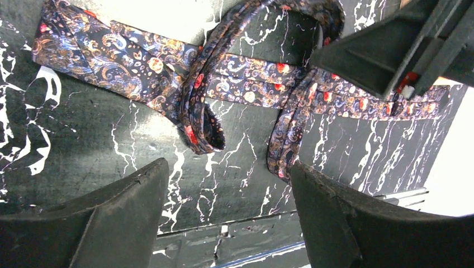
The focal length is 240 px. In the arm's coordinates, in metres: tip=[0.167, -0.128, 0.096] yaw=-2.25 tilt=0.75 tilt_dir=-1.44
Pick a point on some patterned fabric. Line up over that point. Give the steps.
Patterned fabric: pixel (166, 72)
Where the gripper would land: (184, 132)
Gap right in the image ~ -0.009 m
Gap up in the image ~ 0.049 m
Image right, in the arm's axes = (cos(yaw), sin(yaw)) = (cos(-2.25), sin(-2.25)) = (-0.628, -0.778)
Image up, in the arm's axes = (-sin(yaw), cos(yaw)) = (0.778, -0.628)
Move = gap right * image right + gap up * image up = -0.009 * (-0.628, -0.778) + 0.049 * (0.778, -0.628) = (0.044, -0.024) m
Goal = tip + move = (0.167, -0.128) + (0.044, -0.024) = (0.211, -0.152) m
Distance to move = sqrt(0.044**2 + (-0.024)**2) = 0.050 m
Lined up before the move (within 0.02 m)? 0.050 >= 0.02, so no
